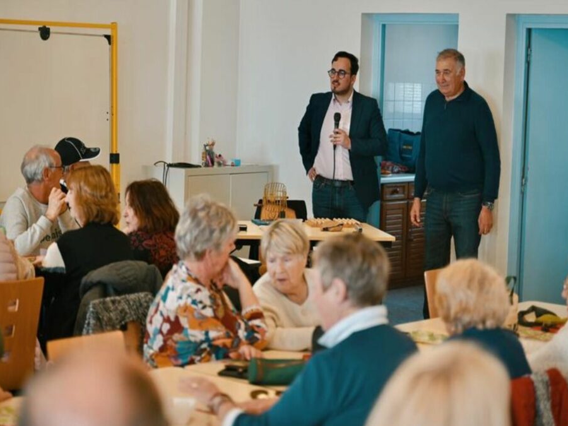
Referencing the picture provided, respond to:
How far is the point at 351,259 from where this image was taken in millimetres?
2874

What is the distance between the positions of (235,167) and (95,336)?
18.7ft

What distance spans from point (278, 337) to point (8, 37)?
4660mm

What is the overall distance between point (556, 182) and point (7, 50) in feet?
14.4

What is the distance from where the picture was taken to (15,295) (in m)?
4.35

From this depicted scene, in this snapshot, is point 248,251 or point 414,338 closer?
point 414,338

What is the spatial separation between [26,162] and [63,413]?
519 cm

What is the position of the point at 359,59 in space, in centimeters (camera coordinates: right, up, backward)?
(64, 130, -868)

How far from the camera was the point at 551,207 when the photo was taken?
8175mm

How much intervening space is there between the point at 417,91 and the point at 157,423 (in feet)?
29.8

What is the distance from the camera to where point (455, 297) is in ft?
10.7

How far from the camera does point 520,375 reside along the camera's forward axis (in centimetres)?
326

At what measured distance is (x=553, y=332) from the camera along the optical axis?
4.50 metres

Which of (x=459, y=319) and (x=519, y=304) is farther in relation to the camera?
(x=519, y=304)

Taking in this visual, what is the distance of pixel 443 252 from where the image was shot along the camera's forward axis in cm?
762

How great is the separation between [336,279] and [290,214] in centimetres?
467

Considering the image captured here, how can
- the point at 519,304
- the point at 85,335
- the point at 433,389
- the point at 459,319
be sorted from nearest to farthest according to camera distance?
the point at 433,389, the point at 459,319, the point at 85,335, the point at 519,304

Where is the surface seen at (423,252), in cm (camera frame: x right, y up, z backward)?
(132, -37, -967)

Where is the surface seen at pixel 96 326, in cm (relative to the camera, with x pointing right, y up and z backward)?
(-73, -44, -396)

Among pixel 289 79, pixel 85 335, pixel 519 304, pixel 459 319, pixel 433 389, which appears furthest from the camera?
pixel 289 79

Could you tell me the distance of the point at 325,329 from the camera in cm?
296

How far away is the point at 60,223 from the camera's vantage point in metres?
6.27

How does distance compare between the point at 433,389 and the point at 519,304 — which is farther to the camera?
the point at 519,304
